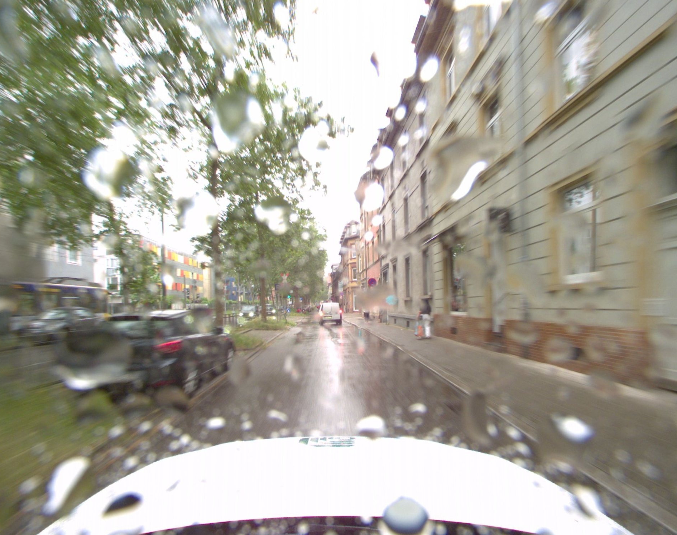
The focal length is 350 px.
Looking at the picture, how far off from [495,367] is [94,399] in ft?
24.1

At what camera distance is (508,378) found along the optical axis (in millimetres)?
6428

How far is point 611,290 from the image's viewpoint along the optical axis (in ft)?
18.8

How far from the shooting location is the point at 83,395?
189 inches

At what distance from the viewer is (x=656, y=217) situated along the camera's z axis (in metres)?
5.32

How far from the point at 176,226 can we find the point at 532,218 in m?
11.2

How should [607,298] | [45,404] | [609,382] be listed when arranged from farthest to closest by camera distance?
[607,298], [609,382], [45,404]

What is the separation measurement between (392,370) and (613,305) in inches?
168

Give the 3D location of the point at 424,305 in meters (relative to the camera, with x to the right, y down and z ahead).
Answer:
(3.31, 1.50, 13.67)

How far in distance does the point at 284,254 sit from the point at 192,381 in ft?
70.9

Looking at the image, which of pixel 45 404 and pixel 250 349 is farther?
pixel 250 349

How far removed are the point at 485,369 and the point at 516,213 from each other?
3.74m

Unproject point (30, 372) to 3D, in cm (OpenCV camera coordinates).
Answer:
(-502, 168, 526)

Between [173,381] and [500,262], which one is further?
[500,262]

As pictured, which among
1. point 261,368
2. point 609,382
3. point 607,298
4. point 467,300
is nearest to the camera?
point 609,382

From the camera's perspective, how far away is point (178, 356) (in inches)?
201

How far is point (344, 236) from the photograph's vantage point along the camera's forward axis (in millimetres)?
61211

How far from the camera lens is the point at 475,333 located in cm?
1039

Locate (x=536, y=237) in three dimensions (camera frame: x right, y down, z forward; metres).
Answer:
(4.20, -0.59, 7.76)

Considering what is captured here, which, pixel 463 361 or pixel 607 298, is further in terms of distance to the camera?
pixel 463 361

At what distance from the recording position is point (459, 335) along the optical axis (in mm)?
11515

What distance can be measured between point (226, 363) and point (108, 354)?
318 centimetres

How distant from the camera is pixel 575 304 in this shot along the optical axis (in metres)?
6.50
